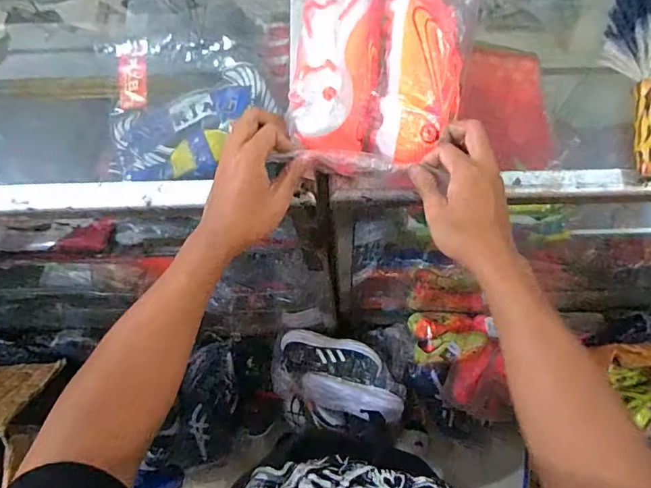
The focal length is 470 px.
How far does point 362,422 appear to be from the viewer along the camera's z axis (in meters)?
1.213

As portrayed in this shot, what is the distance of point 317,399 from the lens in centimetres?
125.4

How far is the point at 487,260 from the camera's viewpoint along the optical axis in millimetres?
441

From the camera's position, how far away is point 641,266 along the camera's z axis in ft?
3.972

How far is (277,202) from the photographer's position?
1.580 feet

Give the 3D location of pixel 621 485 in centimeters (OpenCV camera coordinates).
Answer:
(22.4, 18.3, 33.1)

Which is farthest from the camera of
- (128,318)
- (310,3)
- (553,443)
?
(310,3)

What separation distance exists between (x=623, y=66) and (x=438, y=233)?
0.327 m

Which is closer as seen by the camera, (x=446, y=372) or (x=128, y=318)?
(x=128, y=318)

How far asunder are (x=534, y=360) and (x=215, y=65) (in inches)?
21.26

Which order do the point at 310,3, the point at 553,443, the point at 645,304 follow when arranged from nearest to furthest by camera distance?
the point at 553,443 < the point at 310,3 < the point at 645,304

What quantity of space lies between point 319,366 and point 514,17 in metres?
1.500

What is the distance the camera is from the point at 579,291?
1.345 meters

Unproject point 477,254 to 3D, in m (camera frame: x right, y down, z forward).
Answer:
(0.145, 0.011, 0.445)

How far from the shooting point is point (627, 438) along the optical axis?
1.124ft

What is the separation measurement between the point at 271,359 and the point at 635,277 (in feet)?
3.305

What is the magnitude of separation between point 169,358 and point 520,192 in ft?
1.410

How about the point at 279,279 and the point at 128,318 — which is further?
the point at 279,279

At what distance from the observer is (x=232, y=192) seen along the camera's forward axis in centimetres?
47.4

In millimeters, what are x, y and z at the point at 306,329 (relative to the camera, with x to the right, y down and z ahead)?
(-50, 243, 1294)

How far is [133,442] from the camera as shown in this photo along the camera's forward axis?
1.277ft

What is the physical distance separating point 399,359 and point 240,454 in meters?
0.521

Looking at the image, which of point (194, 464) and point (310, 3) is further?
point (194, 464)
